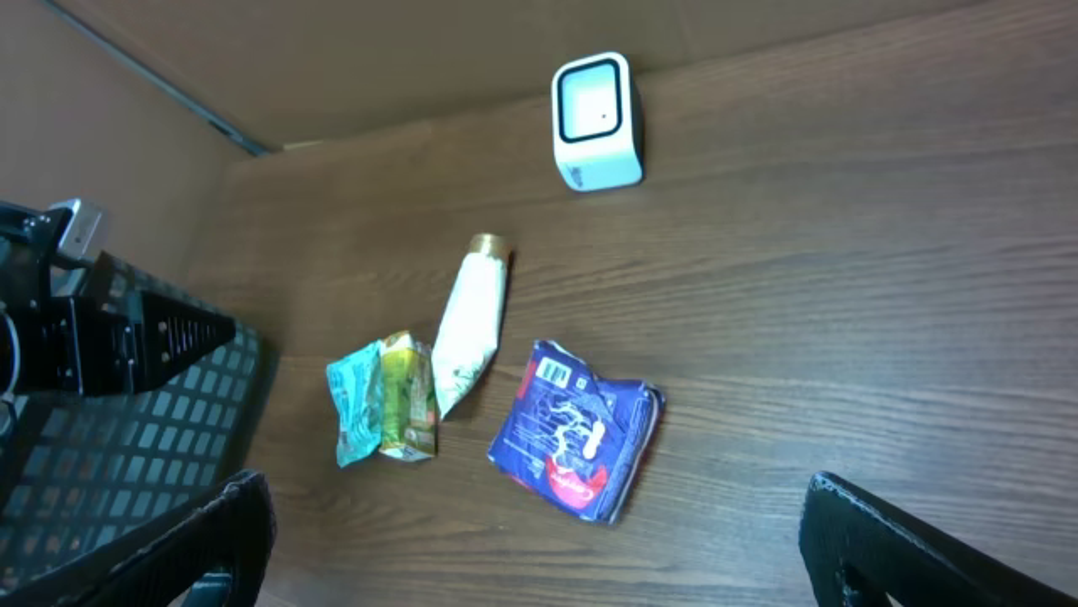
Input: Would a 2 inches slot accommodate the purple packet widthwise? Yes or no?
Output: No
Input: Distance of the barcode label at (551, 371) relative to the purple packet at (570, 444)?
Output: 2.8 inches
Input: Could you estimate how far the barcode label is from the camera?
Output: 19.8 inches
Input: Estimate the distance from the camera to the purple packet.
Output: 18.3 inches
